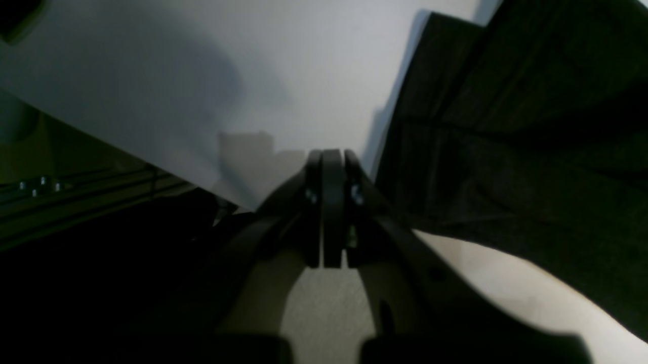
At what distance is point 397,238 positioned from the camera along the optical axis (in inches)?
2.71

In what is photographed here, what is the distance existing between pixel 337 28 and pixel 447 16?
6.6 centimetres

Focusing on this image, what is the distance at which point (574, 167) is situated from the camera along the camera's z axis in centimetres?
15.5

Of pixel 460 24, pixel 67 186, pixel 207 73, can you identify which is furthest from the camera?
pixel 67 186

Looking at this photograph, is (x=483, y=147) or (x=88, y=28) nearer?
(x=483, y=147)

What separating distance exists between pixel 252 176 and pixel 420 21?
0.157 m

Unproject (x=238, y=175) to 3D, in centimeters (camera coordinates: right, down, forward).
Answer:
(-7.4, -0.8, 22.3)

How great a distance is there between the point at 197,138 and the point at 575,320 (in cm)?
30.2

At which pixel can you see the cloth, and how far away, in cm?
(531,151), 15.7 cm

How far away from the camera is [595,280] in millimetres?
165

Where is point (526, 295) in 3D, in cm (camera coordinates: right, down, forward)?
(13.0, 7.3, 18.0)

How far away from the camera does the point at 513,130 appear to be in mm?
159

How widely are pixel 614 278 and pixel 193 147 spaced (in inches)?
12.09

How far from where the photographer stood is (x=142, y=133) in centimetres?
24.2

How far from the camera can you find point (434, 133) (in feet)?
0.537

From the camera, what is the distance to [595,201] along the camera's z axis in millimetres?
155

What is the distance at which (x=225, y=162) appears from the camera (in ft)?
0.738

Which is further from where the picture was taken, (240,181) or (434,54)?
(240,181)
